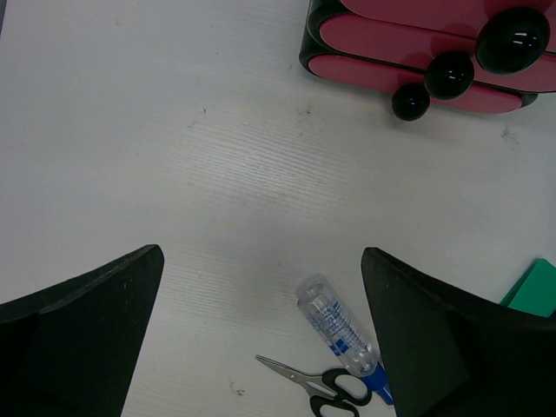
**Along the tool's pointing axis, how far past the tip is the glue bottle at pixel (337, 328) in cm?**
Roughly 3.0 cm.

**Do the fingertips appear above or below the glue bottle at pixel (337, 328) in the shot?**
Above.

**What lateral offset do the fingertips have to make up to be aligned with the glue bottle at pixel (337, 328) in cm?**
Right: 6.1 cm.

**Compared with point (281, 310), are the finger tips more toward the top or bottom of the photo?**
Top.

